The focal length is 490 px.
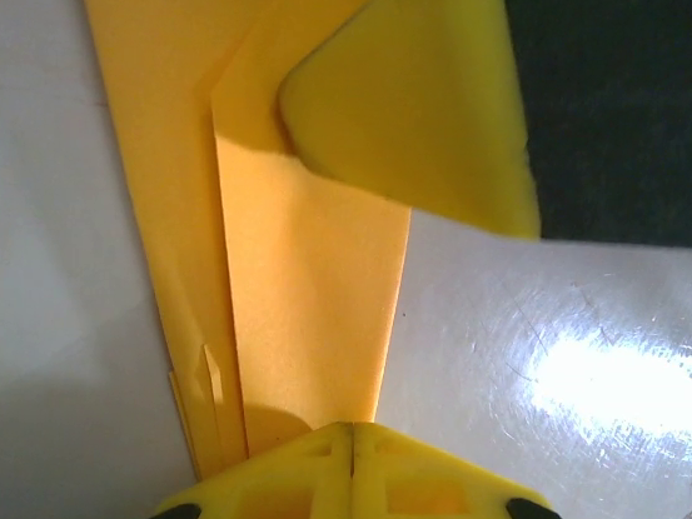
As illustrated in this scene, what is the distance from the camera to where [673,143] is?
0.05m

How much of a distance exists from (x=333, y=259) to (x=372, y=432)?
0.03 m

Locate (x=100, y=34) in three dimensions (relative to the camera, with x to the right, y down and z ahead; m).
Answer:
(-0.032, -0.030, 0.065)

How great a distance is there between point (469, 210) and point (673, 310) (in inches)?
6.50

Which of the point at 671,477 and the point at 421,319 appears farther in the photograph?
the point at 671,477

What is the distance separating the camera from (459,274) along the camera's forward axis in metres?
0.11

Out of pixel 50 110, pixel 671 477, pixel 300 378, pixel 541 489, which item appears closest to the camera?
pixel 50 110

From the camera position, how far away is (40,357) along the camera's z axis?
0.06m

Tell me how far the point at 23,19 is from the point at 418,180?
0.175 ft

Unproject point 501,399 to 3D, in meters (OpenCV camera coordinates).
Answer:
(0.039, 0.035, 0.123)

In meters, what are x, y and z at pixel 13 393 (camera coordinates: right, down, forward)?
(-0.043, 0.017, 0.062)

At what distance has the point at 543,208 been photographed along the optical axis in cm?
5.7

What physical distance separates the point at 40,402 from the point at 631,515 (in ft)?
0.64

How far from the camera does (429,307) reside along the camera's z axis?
4.17 inches

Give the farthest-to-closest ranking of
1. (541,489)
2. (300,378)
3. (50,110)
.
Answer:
(541,489) → (300,378) → (50,110)

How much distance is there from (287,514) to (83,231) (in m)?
0.05

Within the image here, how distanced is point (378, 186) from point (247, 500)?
1.88 inches

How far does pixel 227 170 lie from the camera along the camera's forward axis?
0.245 feet

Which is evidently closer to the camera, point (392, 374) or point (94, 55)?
point (94, 55)

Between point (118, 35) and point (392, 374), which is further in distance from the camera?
point (392, 374)

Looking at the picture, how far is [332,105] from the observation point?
0.221 ft

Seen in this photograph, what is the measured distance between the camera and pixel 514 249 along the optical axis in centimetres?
12.3

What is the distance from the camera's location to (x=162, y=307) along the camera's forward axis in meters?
0.07
